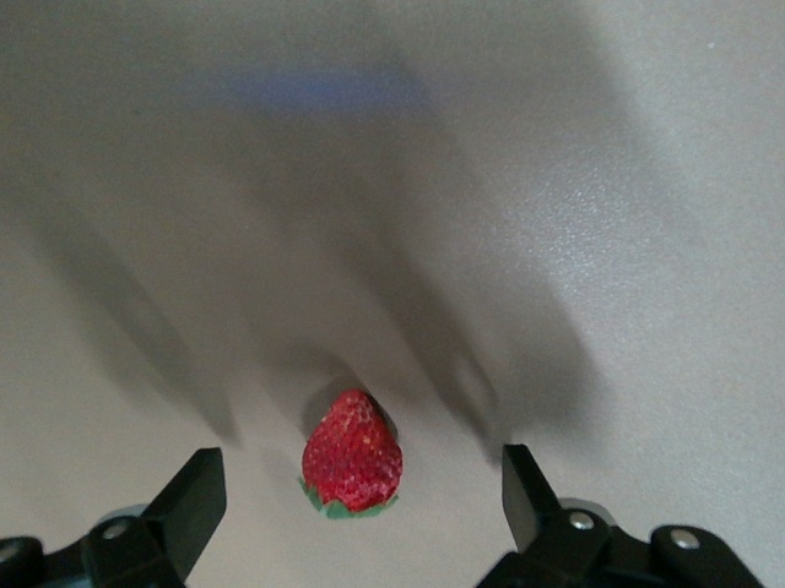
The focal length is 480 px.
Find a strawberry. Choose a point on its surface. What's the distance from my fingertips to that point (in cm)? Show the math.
Where the fingertips would meet: pixel (364, 468), depth ~ 16.4 cm
Strawberry: pixel (351, 456), depth ~ 13.9 cm
Ahead = object depth - fingertip depth = 13.9 - 16.4 = -2.5 cm
Right of the fingertips ~ -0.2 cm
Down from the fingertips ~ -1.3 cm
Straight-line distance = sqrt(ahead**2 + right**2 + down**2) = sqrt((-2.5)**2 + (-0.2)**2 + (-1.3)**2) = 2.8 cm
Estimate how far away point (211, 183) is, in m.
0.135
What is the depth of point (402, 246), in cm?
13.4
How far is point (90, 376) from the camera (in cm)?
16.5
